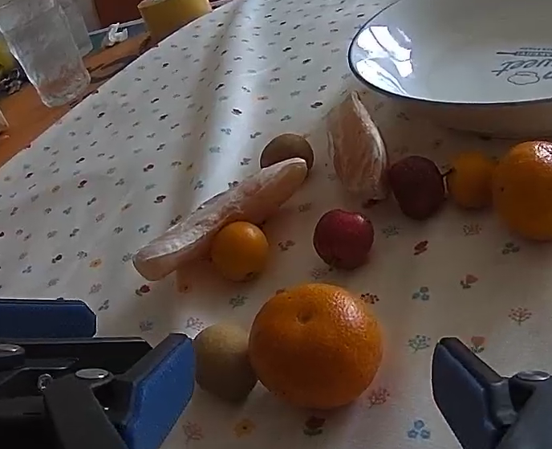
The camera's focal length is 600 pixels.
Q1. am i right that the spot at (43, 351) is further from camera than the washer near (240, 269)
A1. no washer in this image

